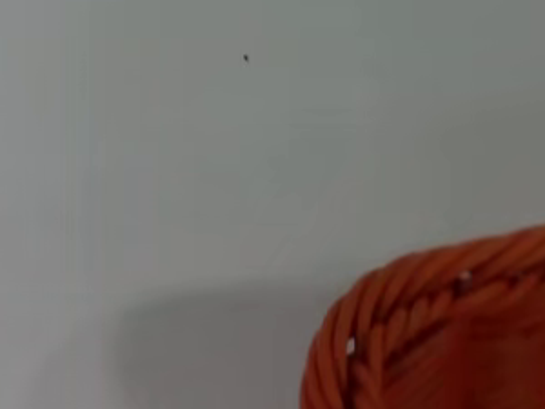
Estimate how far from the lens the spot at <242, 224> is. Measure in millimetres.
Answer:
Close to 327 millimetres.
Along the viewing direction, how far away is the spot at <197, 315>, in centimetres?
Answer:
Somewhere near 31.3 centimetres.
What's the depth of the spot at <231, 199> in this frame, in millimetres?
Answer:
I'd say 331 millimetres.
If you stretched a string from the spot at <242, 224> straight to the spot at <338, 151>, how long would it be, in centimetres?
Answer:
About 3.9 centimetres apart.
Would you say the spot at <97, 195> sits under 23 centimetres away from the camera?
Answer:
No
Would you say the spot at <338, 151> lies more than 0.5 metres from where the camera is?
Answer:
No
